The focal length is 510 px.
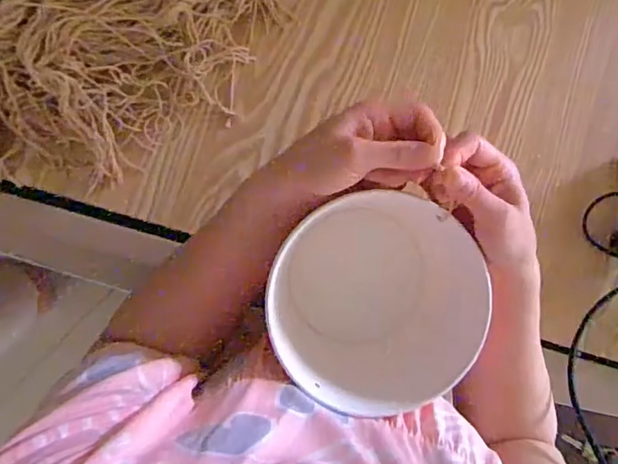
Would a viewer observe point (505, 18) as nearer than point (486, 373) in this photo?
No

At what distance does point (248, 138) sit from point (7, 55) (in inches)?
7.94

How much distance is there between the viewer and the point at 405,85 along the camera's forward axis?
0.503 m

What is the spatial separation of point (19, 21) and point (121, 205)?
0.542 ft

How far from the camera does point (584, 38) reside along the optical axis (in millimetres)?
513

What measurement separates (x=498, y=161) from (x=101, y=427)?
11.66 inches

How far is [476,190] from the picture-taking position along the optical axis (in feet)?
1.114

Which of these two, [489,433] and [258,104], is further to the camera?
[258,104]

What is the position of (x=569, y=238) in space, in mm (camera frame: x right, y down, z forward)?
(279, 7, 525)

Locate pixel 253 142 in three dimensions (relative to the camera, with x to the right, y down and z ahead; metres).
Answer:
(-0.052, -0.087, 0.501)

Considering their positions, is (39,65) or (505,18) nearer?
(39,65)

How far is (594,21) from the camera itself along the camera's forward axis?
0.512 metres

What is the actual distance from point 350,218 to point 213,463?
0.274 metres

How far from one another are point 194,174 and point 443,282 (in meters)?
0.258

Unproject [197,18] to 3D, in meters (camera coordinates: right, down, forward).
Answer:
(-0.095, -0.185, 0.450)

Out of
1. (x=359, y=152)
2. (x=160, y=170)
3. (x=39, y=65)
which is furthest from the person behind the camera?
(x=160, y=170)

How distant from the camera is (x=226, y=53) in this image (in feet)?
1.547

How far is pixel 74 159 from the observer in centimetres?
47.3

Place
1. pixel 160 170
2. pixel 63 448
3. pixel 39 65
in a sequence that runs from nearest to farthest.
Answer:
pixel 63 448 < pixel 39 65 < pixel 160 170

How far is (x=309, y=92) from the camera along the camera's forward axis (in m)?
0.499

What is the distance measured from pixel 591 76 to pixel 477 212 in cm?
28.6

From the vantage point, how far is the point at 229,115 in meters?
0.491

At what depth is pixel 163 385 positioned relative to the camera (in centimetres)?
34.5
